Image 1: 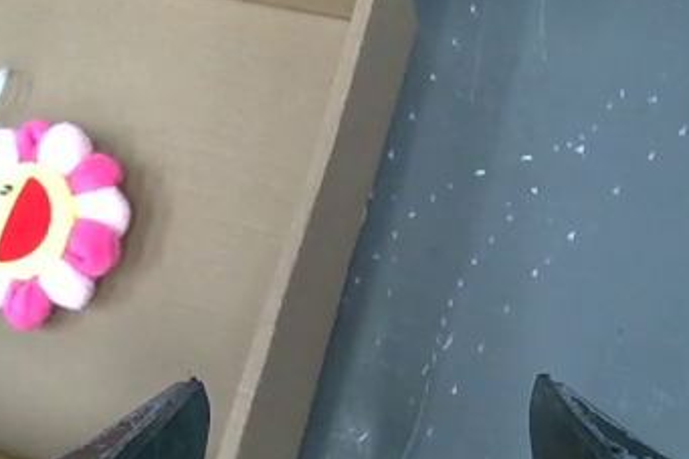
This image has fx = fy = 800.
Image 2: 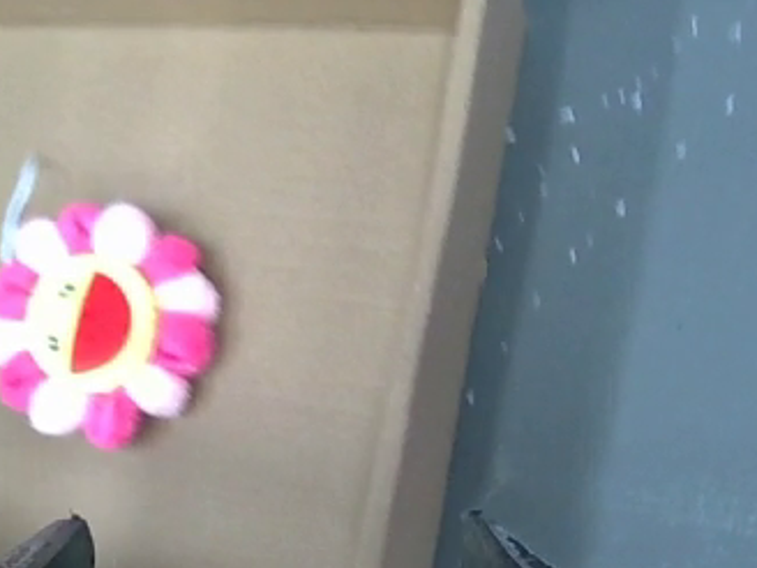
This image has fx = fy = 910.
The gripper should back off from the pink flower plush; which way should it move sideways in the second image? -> Right.
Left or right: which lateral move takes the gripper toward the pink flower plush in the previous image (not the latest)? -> Left.
